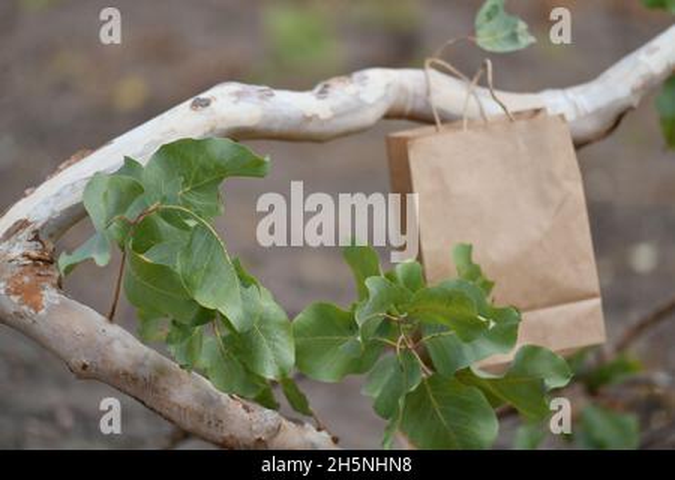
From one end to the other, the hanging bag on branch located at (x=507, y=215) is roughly 1.0 ft.
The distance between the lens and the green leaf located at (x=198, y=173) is 5.1 ft.
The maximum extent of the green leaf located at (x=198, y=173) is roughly 0.4 ft.
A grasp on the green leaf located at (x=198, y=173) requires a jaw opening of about 0.2 ft.
